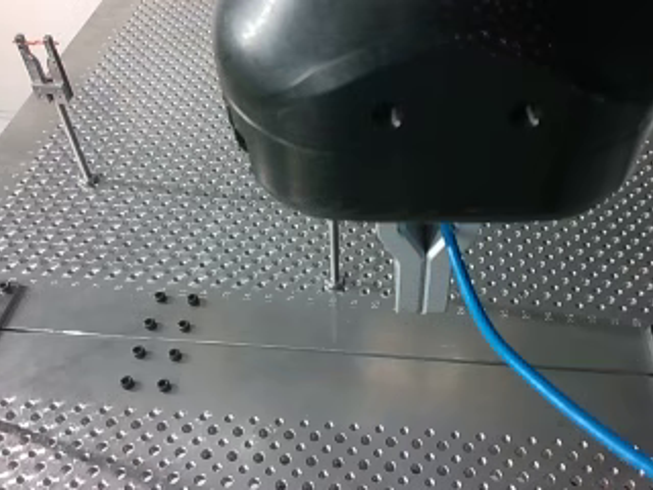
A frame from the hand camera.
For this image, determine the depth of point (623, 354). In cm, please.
Somewhere near 52.7 cm.
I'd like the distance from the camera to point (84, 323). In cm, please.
Around 56.7 cm.
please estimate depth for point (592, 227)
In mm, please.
Estimated at 634 mm.
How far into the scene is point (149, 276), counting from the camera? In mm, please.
About 603 mm from the camera.
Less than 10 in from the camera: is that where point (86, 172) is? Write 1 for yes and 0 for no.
0
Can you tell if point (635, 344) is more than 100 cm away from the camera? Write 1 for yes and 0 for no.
0
